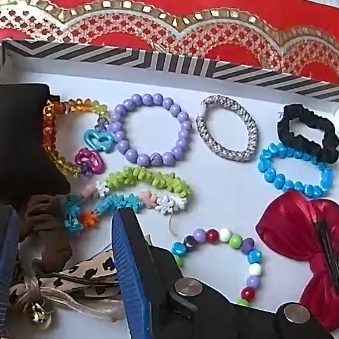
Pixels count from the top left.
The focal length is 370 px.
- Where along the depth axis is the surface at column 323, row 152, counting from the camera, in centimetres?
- 29.9 centimetres
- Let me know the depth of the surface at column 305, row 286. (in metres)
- 0.249 metres
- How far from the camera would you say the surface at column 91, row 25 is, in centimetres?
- 31.6 centimetres
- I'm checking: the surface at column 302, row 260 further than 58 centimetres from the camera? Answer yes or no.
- no
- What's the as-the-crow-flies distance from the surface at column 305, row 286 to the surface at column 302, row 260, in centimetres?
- 2.0 centimetres
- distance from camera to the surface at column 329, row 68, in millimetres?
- 370 millimetres
